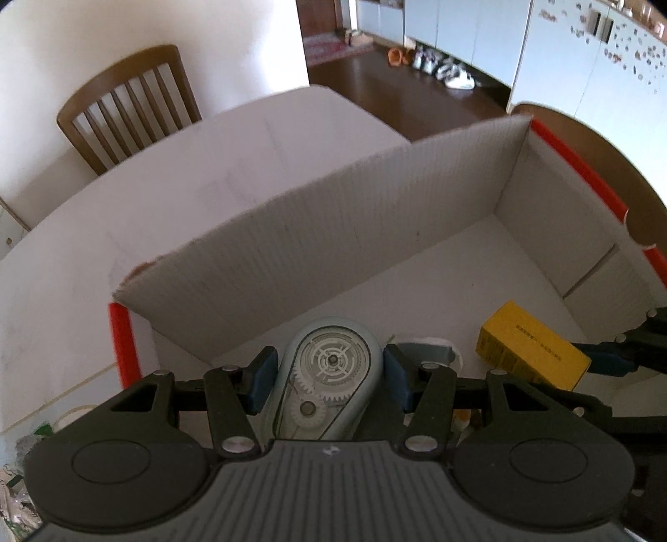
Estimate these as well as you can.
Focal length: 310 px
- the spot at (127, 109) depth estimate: 0.78 meters
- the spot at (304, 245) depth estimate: 0.18 meters
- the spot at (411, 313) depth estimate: 0.23 meters
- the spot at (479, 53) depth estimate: 1.40 meters
